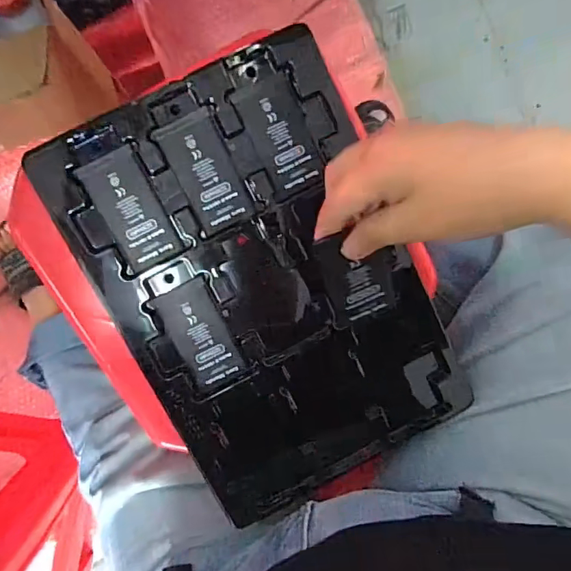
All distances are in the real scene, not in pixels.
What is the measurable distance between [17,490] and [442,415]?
0.590 metres

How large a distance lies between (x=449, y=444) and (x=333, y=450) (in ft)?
0.316

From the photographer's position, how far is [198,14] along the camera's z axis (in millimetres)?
770

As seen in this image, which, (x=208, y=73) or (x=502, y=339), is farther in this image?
(x=502, y=339)

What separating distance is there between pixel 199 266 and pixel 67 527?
0.648 metres

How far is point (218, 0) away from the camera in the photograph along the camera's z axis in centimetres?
77.2

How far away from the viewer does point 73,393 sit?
662 mm

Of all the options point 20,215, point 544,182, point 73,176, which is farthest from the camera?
point 20,215

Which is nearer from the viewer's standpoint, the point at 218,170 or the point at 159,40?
the point at 218,170

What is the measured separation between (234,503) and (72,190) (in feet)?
0.900

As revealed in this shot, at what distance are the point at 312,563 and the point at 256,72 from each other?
13.49 inches

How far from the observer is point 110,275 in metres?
0.348

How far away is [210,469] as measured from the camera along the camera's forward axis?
38.3 centimetres

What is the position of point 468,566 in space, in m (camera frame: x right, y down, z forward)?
(0.114, 0.175, 0.296)

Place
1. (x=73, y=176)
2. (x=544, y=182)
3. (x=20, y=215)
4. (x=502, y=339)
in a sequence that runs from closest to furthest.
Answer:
(x=544, y=182), (x=73, y=176), (x=20, y=215), (x=502, y=339)

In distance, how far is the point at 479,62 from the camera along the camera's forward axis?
0.909 m

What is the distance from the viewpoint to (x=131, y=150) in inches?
13.57

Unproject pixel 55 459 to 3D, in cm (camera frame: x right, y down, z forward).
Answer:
(-34.8, 26.3, 72.0)

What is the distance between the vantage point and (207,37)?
793mm

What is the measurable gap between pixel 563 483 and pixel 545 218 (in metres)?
0.259

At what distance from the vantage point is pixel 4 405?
33.27 inches

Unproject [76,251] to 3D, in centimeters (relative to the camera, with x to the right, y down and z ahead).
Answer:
(-15.3, -2.5, 34.8)

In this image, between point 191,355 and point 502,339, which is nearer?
point 191,355
